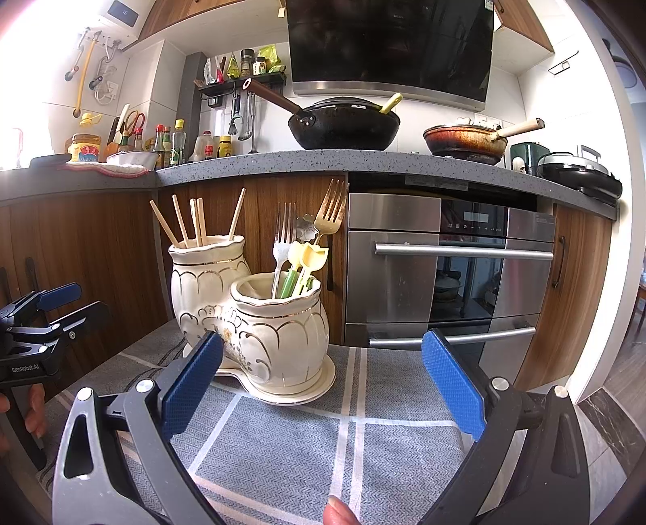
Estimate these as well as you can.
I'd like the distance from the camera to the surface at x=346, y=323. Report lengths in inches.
21.8 in
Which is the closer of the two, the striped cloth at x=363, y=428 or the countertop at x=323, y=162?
the striped cloth
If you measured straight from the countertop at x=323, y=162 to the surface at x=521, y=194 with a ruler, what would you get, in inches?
20.7 in
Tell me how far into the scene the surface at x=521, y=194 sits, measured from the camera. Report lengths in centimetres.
47.7 cm
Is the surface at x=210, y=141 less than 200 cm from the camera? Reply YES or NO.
YES
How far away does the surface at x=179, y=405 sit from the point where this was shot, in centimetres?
6.4 cm
